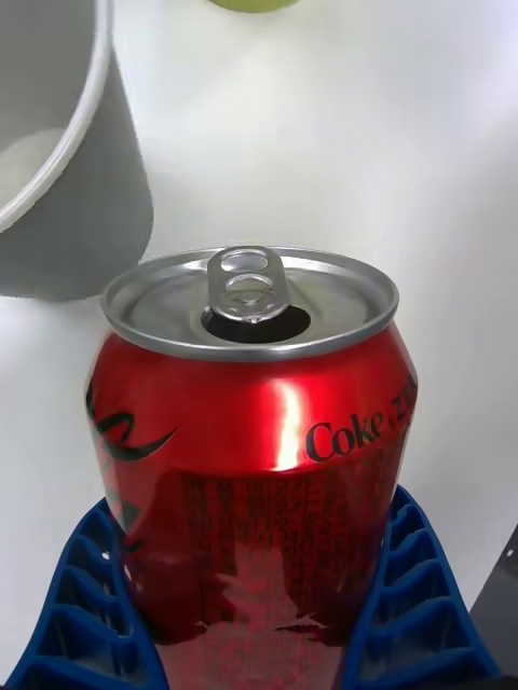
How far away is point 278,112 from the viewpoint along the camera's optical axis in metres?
0.40

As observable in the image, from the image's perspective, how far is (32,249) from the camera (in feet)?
0.66

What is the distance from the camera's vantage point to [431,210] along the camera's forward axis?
1.340 feet

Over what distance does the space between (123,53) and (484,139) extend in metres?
0.35

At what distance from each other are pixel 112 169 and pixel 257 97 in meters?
0.25

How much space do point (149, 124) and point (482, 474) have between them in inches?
17.97

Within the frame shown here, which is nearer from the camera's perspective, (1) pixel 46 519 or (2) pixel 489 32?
(1) pixel 46 519

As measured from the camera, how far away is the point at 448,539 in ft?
1.31

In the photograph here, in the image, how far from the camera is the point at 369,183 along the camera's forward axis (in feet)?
1.32

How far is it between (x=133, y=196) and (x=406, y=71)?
316 millimetres

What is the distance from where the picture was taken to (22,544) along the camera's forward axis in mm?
365

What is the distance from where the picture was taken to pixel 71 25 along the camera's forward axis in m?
0.24

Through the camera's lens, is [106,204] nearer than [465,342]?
Yes

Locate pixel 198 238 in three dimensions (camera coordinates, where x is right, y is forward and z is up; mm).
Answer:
(-54, 388, 99)

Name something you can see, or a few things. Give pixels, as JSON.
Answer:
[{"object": "can", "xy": [254, 453]}]

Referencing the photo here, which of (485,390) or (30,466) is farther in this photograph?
(485,390)

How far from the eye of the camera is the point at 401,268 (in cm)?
40.4

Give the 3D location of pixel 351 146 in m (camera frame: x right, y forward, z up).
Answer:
(0.090, 0.404, 0.193)
